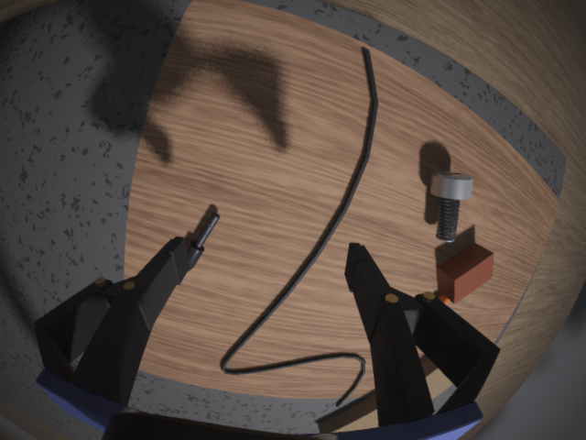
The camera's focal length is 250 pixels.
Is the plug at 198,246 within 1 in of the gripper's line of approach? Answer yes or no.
No.
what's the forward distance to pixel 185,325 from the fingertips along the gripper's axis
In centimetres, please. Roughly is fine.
I'd say 5 cm.
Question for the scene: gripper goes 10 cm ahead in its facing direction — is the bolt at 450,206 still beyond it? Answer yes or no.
No.
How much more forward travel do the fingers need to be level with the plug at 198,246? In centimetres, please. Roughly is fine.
Still 5 cm.
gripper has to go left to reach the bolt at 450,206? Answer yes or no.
No.
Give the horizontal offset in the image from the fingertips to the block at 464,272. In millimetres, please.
182 mm right to line up with the block at 464,272.
